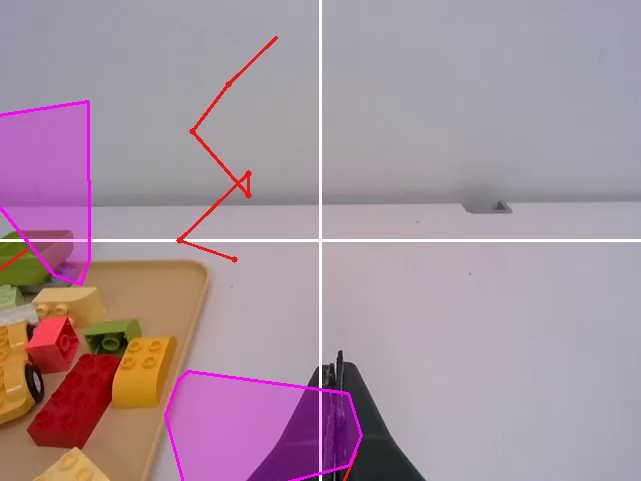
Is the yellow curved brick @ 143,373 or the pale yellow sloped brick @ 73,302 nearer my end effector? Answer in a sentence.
That would be the yellow curved brick.
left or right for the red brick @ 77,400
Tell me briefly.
The red brick @ 77,400? left.
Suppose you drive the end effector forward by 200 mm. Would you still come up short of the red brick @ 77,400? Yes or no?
No
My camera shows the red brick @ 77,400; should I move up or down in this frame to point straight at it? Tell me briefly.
Looks like down.
